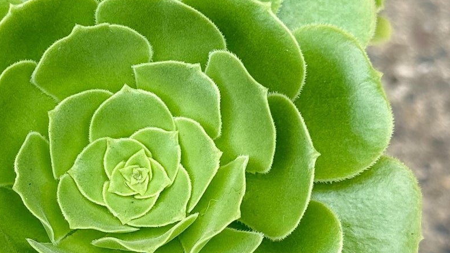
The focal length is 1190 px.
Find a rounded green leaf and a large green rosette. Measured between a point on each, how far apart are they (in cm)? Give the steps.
Rounded green leaf: at (341, 104), depth ≈ 31.7 cm
Large green rosette: at (148, 172), depth ≈ 31.8 cm
Gap in the image plane ≈ 5.5 cm
Depth gap = 31.8 − 31.7 = 0.1 cm
Total distance = √(gap in the image plane² + depth gap²) = √(5.5² + 0.1²) = 5.5 cm
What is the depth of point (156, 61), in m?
0.322
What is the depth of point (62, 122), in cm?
31.9
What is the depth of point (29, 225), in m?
0.320
